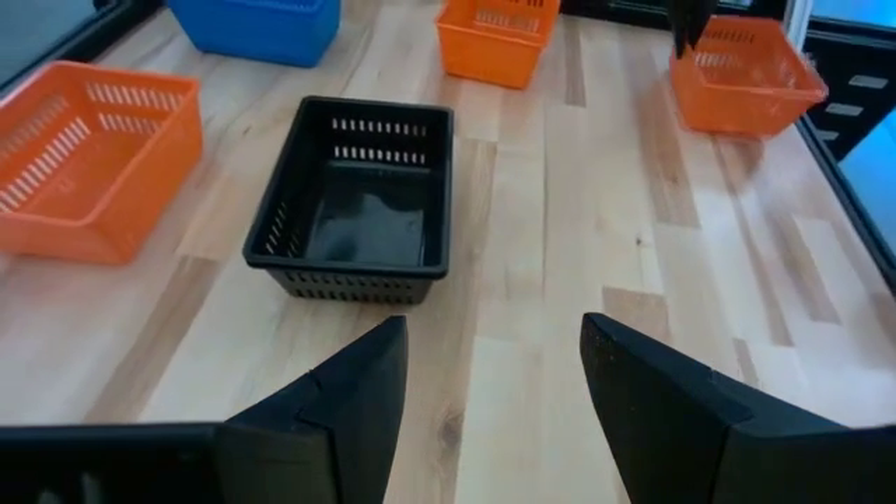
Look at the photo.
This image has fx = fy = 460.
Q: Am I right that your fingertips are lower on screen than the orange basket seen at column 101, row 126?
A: yes
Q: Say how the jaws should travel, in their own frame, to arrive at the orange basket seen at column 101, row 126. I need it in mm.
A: 298 left, 30 up, 283 forward
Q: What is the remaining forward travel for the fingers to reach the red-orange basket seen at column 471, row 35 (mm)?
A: 383
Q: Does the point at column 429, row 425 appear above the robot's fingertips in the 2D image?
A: no
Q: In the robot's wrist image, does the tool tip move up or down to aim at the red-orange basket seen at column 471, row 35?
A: up
